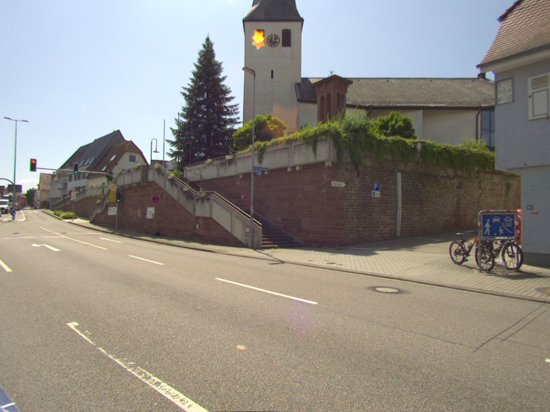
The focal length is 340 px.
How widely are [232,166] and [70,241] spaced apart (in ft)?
35.4

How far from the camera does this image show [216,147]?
108ft

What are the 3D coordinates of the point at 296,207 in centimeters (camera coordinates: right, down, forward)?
(109, 6, 1801)

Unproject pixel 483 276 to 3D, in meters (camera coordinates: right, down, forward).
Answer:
(5.16, 1.72, 8.90)

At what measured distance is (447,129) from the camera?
33226mm

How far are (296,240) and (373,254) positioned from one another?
5.21 metres

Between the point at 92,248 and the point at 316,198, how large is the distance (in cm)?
1100

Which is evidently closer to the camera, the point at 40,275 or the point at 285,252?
the point at 40,275

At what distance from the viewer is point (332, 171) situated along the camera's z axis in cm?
1634

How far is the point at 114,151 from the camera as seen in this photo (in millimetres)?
65898

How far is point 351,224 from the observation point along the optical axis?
17.0 meters

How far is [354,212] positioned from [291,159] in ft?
13.4

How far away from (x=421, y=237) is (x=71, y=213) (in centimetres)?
5945

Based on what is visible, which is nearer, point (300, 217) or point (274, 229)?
point (300, 217)

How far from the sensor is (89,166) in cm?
6753

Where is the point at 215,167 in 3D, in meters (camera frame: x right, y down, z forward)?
(-4.26, -2.64, 24.13)

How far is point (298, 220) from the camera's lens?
17.9 meters

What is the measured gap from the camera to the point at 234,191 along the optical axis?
2247 cm

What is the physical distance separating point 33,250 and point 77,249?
1674 mm

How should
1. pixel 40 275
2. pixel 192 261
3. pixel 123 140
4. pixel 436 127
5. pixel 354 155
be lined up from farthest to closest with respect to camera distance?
1. pixel 123 140
2. pixel 436 127
3. pixel 354 155
4. pixel 192 261
5. pixel 40 275

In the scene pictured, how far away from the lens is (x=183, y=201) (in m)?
21.8

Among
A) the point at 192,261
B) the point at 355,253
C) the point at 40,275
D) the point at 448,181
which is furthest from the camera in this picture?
the point at 448,181

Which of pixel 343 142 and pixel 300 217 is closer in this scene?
pixel 343 142
